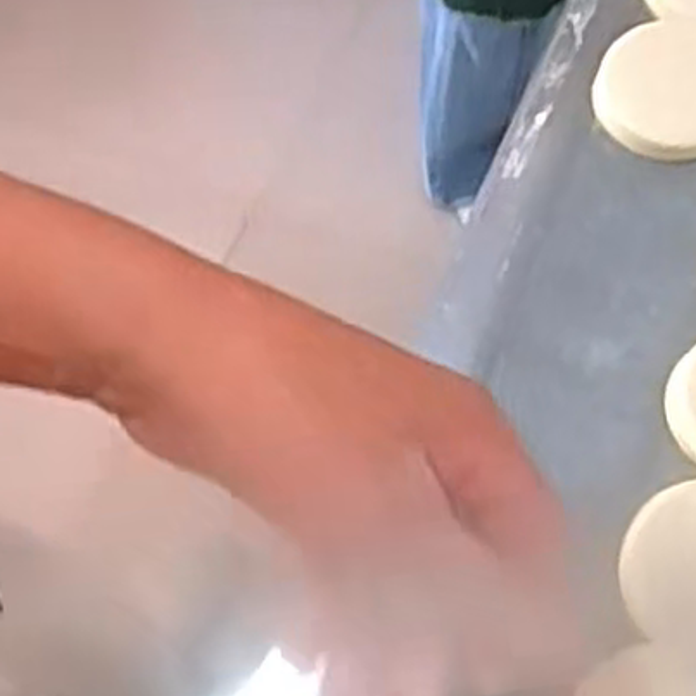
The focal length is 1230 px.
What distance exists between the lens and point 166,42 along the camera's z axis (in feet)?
6.849

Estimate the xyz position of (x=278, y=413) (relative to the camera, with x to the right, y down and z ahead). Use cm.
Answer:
(-1.8, 1.7, 31.8)

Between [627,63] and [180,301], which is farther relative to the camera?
[627,63]

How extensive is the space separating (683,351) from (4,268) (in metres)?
0.441

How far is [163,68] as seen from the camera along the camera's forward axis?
6.847ft

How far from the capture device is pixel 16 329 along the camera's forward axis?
32.7 centimetres

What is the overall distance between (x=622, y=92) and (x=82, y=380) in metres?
0.473

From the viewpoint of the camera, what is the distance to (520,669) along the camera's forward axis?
603mm

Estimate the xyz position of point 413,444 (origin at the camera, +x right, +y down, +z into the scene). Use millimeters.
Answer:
(18, 26, 325)

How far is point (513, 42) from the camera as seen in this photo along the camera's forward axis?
4.389 feet

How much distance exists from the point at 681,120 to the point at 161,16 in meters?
1.529

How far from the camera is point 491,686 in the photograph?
1.983 ft

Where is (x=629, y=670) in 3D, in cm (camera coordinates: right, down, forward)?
(13.6, 15.6, 58.3)

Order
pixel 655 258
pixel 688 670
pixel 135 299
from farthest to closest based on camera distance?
pixel 655 258, pixel 688 670, pixel 135 299

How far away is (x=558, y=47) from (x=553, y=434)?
25.7 centimetres

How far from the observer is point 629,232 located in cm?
70.2

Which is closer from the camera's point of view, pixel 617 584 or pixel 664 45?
pixel 617 584

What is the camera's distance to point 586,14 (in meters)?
0.763

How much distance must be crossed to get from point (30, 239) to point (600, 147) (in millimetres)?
477

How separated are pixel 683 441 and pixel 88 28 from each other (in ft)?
5.496

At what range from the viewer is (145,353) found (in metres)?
0.315

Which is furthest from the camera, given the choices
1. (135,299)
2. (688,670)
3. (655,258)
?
(655,258)
